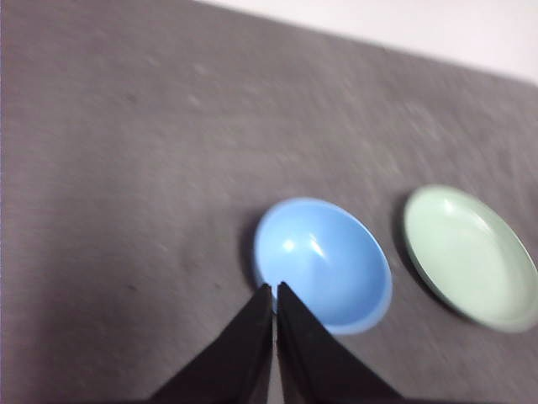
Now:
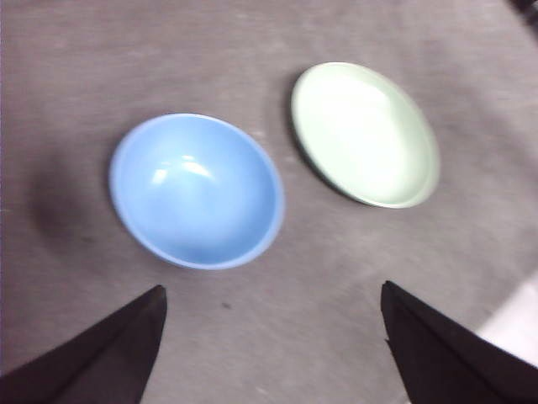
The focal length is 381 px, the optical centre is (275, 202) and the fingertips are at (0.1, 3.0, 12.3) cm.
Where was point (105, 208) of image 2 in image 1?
[237, 266]
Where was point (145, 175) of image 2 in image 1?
[279, 242]
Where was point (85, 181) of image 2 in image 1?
[226, 241]
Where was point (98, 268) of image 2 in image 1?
[220, 311]
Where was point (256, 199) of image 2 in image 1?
[366, 284]
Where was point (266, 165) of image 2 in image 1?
[379, 256]
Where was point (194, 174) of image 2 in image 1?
[315, 253]
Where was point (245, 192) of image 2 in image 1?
[356, 277]
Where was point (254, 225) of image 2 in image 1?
[360, 305]
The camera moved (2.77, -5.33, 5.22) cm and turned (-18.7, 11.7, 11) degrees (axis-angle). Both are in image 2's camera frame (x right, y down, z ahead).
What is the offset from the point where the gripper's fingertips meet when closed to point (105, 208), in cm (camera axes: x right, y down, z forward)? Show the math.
In image 1: (237, 266)
Lens distortion: small
With the camera's turn undone = (237, 266) rotated by (18.7, -11.7, -11) degrees = (157, 155)
Shift in y = 155 - 208 = -53 px
Pixels from centre = 155 - 202 = -47 px
Depth = (focal length × move down - pixels from centre × move ahead) / shift = (381 × (-5.33) - (-47) × 5.22) / (-53) = (-2030.73 - (-245.34)) / (-53) = -1785.39 / (-53) = 33.7 cm
Right of the camera = (x - centre x) × depth / focal length = (105 - 275) × 33.7 / 381 = -15.0 cm
Down from the camera = (y - centre y) × depth / focal length = (208 - 202) × 33.7 / 381 = 0.5 cm
Offset = (right, down, depth) - fingertips = (-15.0, 0.5, 33.7) - (0.1, 3.0, 12.3) = (-15.1, -2.5, 21.4) cm
Between the fingers? no
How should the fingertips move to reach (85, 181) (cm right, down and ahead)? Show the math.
In image 1: (226, 241)
Lens distortion: small
With the camera's turn undone = (226, 241) rotated by (18.7, -11.7, -11) degrees = (138, 132)
Shift in x = 138 - 85 = 53 px
Pixels from centre = 138 - 275 = -137 px
Depth = (focal length × move right - pixels from centre × move ahead) / shift = (381 × 2.77 - (-137) × 5.22) / 53 = (1055.37 - (-715.14)) / 53 = 1770.51 / 53 = 33.4 cm
Right of the camera ≈ -16.5 cm
Down from the camera ≈ -1.9 cm
Offset = (right, down, depth) - fingertips = (-16.5, -1.9, 33.4) - (0.1, 3.0, 12.3) = (-16.6, -4.9, 21.1) cm
Between the fingers? no
